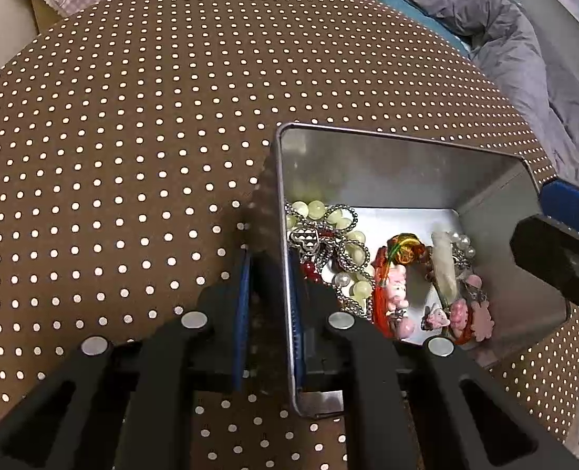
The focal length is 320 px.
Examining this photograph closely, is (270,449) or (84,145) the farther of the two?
(84,145)

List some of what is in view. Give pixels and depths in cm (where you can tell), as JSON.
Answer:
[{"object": "pale green bead bracelet", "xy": [344, 221]}, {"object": "dotted tablecloth", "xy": [108, 169], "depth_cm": 14.9}, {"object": "open silver tin", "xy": [371, 169], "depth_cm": 14.2}]

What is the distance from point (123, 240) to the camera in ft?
0.460

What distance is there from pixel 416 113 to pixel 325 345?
214 mm

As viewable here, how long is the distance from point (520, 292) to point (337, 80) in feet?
0.629

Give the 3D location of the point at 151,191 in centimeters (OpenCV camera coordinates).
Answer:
(-7.0, -2.1, 15.2)

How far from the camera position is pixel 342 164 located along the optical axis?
5.31 inches

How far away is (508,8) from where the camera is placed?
26.50 inches

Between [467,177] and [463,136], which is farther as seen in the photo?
[463,136]

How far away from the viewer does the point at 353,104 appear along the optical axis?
0.706 ft

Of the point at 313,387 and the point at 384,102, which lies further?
the point at 384,102

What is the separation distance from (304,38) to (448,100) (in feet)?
0.467

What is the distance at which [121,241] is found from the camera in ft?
0.461

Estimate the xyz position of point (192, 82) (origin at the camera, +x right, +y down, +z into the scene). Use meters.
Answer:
(-0.062, -0.096, 0.183)

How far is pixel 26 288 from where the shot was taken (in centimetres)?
11.6

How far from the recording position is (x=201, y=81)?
0.185m

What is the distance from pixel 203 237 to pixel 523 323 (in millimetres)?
183

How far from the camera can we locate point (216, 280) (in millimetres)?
148
